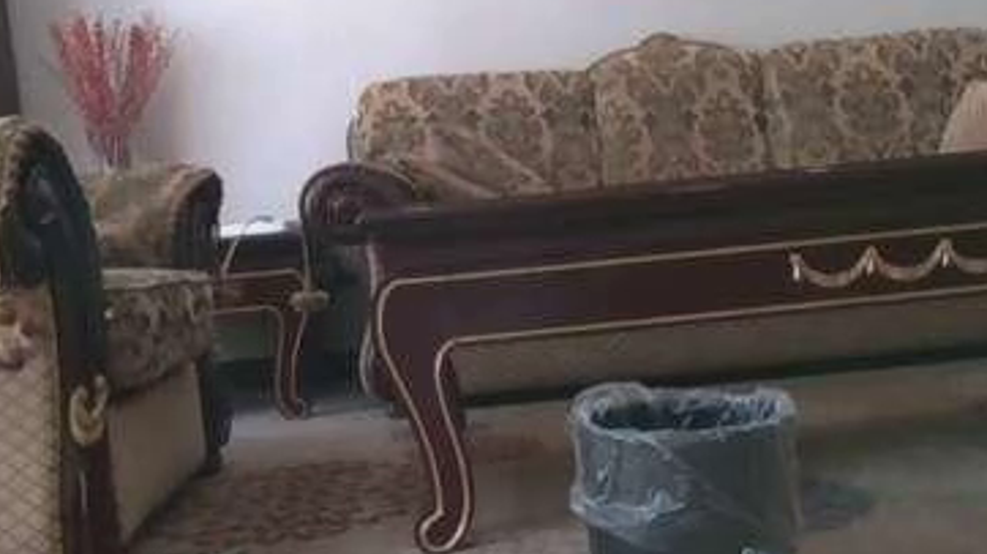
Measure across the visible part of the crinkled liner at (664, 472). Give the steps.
Real size ~ 21.7 cm
Opposite edges: (575, 471), (796, 475)
Size in pixels = sqrt((796 - 575)**2 + (475 - 471)**2) = 221 px
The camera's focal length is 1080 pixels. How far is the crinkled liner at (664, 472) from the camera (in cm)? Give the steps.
Distance from the camera = focal length * real size / size in pixels = 1080 * 21.7 / 221 = 106.0 cm
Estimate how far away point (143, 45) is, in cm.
355.0
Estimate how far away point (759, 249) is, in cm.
155.0
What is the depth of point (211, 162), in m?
3.60
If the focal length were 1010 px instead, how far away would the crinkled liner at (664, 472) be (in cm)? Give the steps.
Distance from the camera = focal length * real size / size in pixels = 1010 * 21.7 / 221 = 99.2 cm
